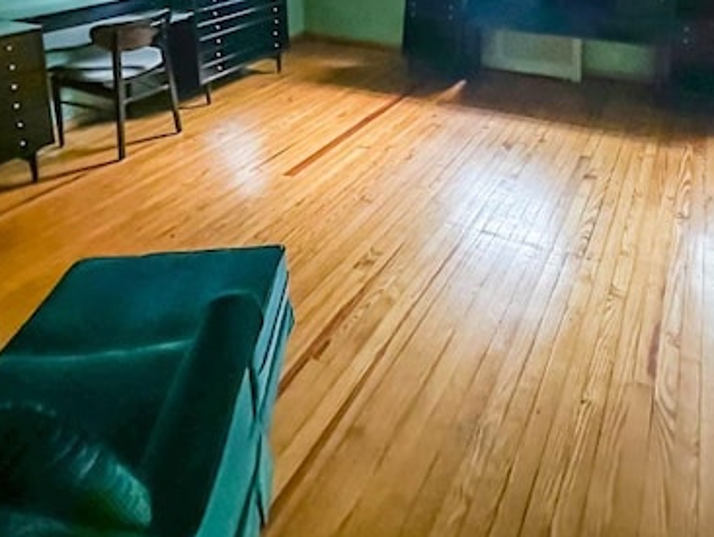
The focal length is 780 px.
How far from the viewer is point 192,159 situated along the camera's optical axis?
4218 mm

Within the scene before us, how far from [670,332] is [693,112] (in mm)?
2733

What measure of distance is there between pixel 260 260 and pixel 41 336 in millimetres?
539

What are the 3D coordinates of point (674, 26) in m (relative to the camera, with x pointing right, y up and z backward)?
(1.98, 1.50, -4.60)

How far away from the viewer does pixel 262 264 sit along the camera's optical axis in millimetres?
2017

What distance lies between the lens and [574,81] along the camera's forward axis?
5.46 metres

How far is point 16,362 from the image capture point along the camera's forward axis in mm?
1771

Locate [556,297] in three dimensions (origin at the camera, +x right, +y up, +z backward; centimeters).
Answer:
(72, -10, -278)

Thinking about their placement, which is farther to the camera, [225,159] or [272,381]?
[225,159]

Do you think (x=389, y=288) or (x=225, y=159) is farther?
(x=225, y=159)

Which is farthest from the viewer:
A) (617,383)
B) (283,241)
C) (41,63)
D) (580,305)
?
(41,63)

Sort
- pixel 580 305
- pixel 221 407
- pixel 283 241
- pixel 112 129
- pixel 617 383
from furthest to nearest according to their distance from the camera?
pixel 112 129 > pixel 283 241 > pixel 580 305 > pixel 617 383 > pixel 221 407

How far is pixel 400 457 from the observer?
207 cm

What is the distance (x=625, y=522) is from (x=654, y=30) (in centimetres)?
374

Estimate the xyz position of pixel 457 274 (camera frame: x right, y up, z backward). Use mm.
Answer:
(385, -20, -2959)

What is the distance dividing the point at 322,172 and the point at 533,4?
224 centimetres

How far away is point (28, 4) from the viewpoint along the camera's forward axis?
436cm

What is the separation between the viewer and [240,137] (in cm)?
453

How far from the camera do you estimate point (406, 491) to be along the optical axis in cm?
197

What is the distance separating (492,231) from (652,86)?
104 inches

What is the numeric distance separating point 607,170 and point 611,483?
230 cm

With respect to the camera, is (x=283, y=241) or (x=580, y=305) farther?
(x=283, y=241)

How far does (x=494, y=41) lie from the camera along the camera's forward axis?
5711 millimetres
